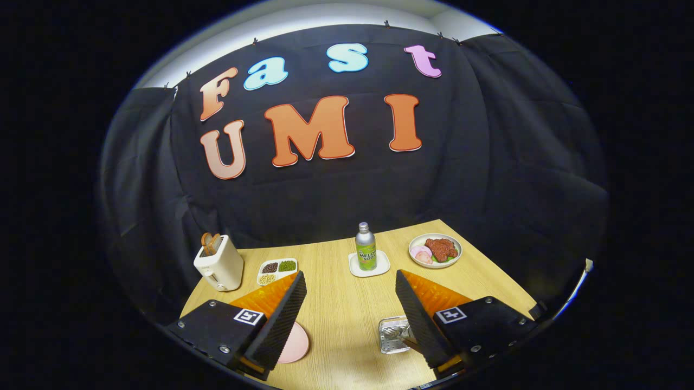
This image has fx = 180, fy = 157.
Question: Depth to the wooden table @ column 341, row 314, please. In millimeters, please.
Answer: It's 377 millimeters away.

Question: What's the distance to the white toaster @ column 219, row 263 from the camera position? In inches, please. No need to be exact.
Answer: Looks like 16 inches.

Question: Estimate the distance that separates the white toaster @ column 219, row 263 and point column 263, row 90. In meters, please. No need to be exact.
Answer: I get 0.81 meters.

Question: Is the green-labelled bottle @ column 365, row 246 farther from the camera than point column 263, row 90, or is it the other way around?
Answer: Point column 263, row 90 is farther.

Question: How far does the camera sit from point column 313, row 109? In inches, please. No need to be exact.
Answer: That's 25 inches.

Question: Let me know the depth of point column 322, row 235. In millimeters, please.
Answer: 863 millimeters, roughly.

